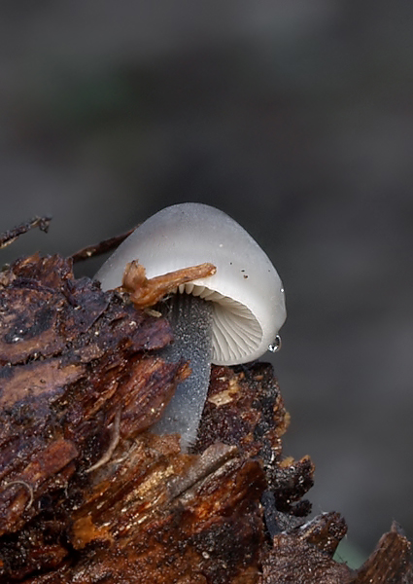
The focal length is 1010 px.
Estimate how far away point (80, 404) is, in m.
0.076
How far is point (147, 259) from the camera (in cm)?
8.4
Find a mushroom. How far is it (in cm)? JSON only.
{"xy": [204, 302], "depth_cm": 9.2}
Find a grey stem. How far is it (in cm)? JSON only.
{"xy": [199, 360], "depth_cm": 9.0}
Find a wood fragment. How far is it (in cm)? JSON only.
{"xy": [159, 282], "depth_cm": 8.2}
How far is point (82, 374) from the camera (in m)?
0.076
